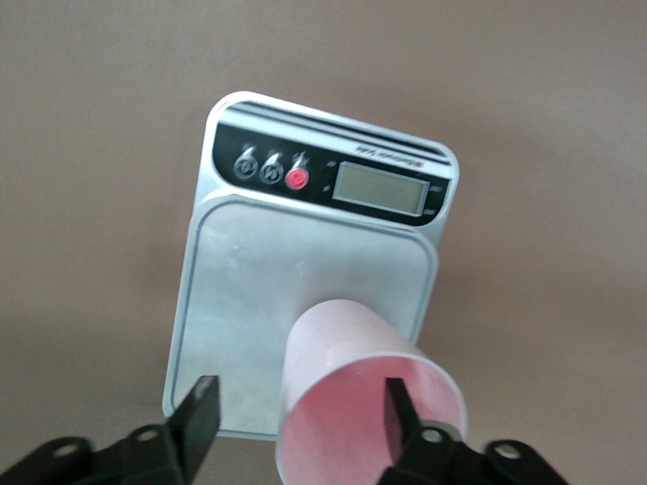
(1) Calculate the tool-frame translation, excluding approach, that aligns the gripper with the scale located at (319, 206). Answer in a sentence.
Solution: The in-plane displacement from the gripper axis to the scale located at (319, 206) amounts to 0.3 in right and 3.1 in up.
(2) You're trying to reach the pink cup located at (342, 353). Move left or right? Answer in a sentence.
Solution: For alignment with the pink cup located at (342, 353), the direction of travel is right.
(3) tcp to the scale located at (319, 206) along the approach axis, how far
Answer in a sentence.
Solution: Projected onto the approach axis, the distance from the fingertips to the scale located at (319, 206) comes to 2.6 in.
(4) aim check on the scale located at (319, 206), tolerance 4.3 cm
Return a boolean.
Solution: False
